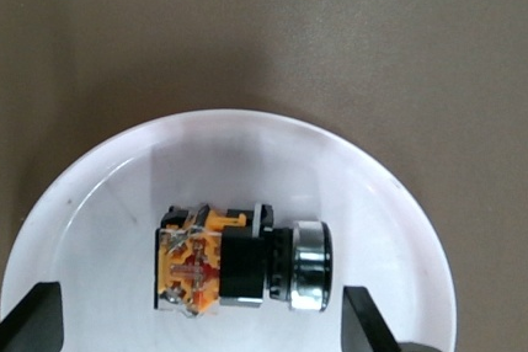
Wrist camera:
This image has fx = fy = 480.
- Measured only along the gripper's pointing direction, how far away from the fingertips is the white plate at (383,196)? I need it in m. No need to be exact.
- 0.03 metres
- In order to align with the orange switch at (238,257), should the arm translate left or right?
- Right
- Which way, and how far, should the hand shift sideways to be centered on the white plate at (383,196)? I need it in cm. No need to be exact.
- Right: 7 centimetres
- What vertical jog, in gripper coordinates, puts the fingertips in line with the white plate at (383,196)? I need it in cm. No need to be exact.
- Up: 3 centimetres
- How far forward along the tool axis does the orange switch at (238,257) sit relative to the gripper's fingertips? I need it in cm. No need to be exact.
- 1 centimetre
